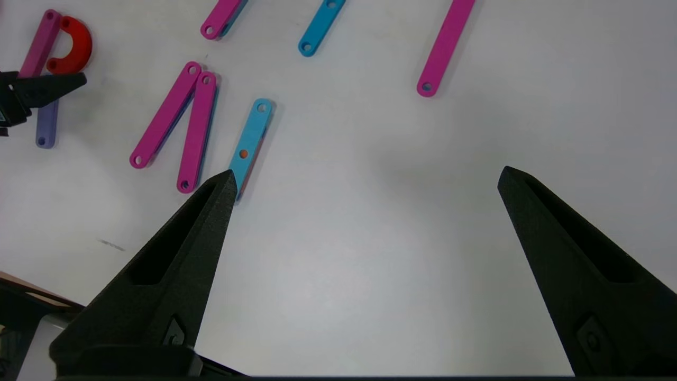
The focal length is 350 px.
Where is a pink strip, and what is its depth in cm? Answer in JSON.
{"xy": [149, 144], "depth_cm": 36.5}
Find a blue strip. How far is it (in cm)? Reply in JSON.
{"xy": [318, 27], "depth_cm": 34.8}
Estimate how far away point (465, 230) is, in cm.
32.4
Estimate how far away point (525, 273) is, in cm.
31.4
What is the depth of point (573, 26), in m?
0.323
